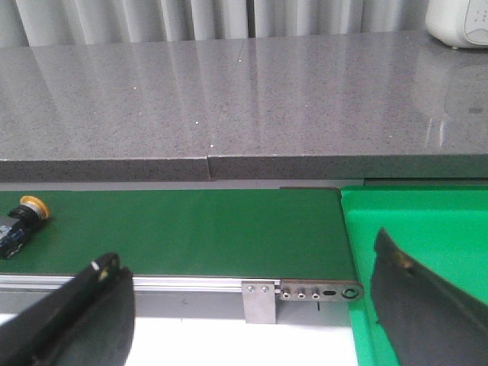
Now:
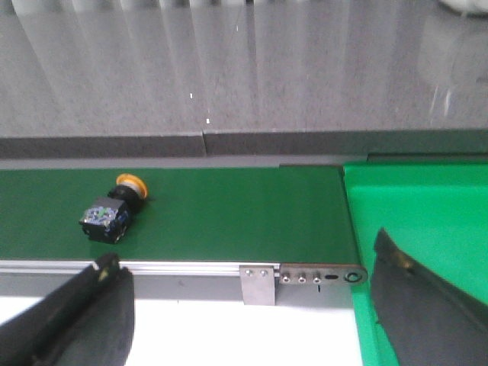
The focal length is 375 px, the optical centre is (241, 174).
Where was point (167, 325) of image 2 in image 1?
[170, 342]
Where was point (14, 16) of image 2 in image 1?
[27, 48]
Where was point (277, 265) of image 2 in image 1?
[278, 281]
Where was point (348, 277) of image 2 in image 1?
[345, 294]
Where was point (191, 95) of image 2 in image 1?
[196, 122]
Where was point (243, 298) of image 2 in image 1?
[245, 316]
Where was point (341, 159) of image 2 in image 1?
[339, 184]
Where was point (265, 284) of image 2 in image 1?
[266, 300]
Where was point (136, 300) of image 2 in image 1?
[137, 318]
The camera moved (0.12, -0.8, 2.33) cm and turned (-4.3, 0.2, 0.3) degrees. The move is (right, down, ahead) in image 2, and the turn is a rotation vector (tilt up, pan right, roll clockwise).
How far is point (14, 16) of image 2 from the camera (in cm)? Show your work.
In image 1: (27, 48)
Lens distortion: small
With the camera's turn undone = (27, 48) rotated by (4.3, -0.2, -0.3) degrees = (18, 17)
Parallax in x = 18 - 14 = 4 px, too small to triangulate
Depth ≈ 103.3 cm
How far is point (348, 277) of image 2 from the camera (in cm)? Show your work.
In image 1: (345, 294)
Lens distortion: small
With the camera's turn undone = (345, 294) rotated by (4.3, -0.2, -0.3) degrees = (342, 263)
Parallax in y = 263 - 277 = -14 px
Pixels from centre = 263 - 174 = 89 px
Depth = (focal length · move down - pixels from centre · move ahead) / parallax = (375 · (-0.8) - 89 · 2.33) / (-14) = (-300 - 207.37) / (-14) = -507.37 / (-14) = 36.2 cm
